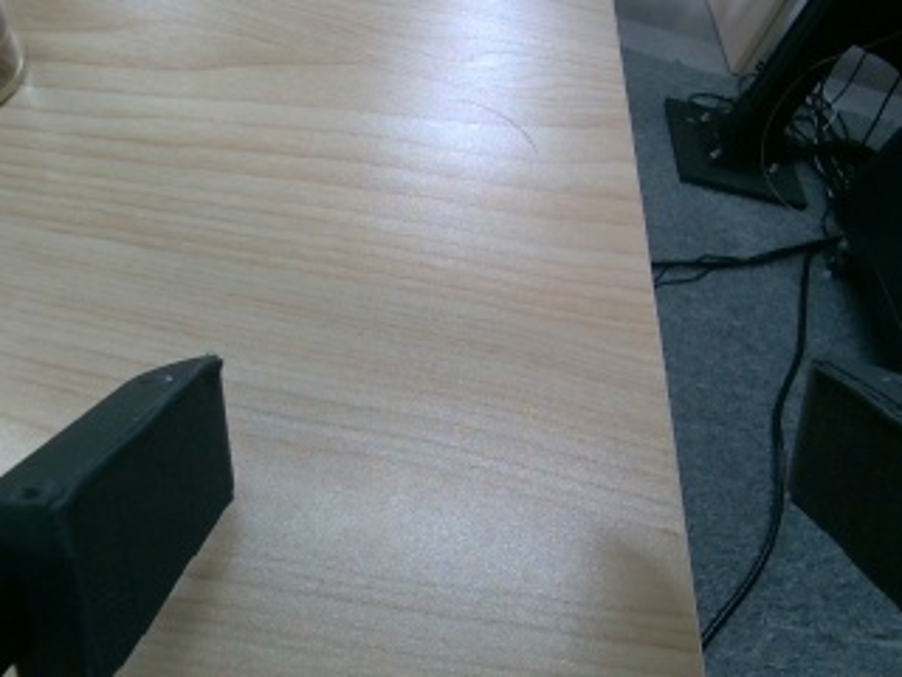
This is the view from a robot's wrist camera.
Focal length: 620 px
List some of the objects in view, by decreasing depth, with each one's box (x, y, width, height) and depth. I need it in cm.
1. black cable: [685, 93, 51, 20]; 142.9 cm
2. black cable: [651, 237, 189, 51]; 112.2 cm
3. black cable: [702, 248, 118, 404]; 85.2 cm

